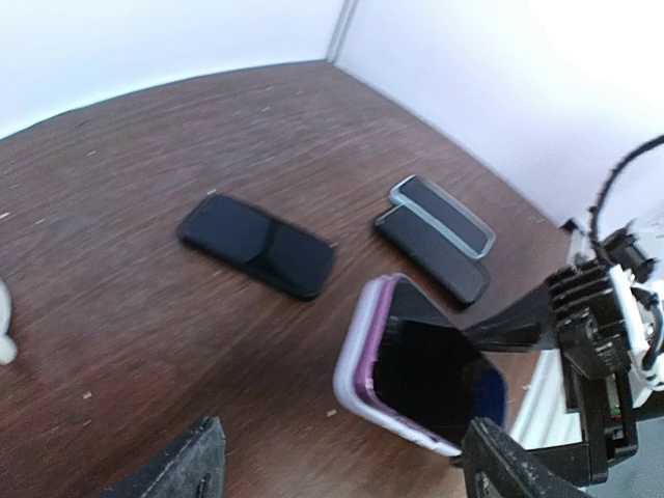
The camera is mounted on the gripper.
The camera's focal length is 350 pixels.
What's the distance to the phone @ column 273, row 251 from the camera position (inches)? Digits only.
13.2

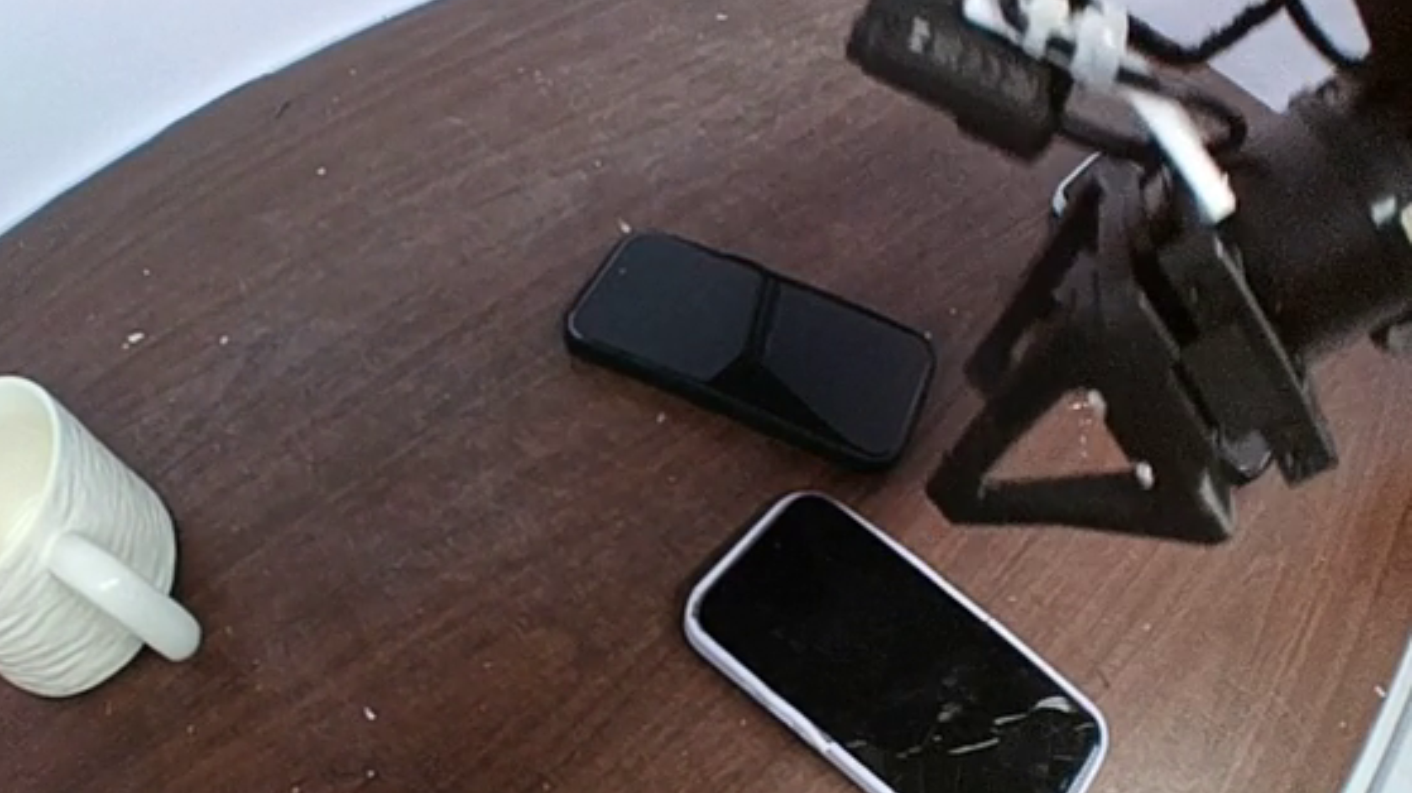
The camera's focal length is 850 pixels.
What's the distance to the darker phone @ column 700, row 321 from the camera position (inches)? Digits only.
13.9

